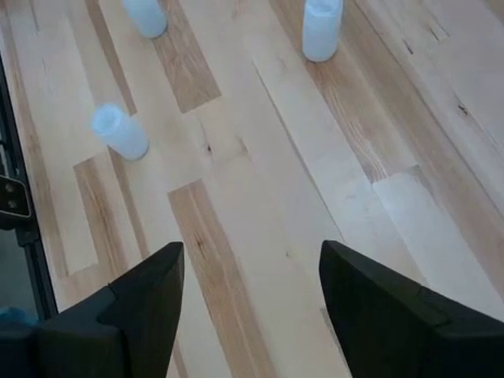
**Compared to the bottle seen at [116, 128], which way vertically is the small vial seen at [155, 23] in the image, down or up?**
up

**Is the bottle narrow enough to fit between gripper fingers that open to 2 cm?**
No

